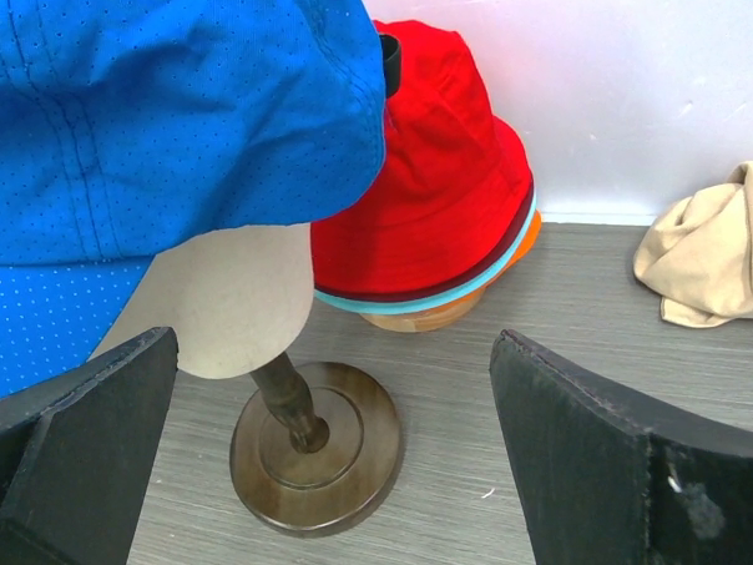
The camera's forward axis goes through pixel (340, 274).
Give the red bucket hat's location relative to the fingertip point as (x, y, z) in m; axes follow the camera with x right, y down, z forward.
(0.075, -0.065, 0.253)
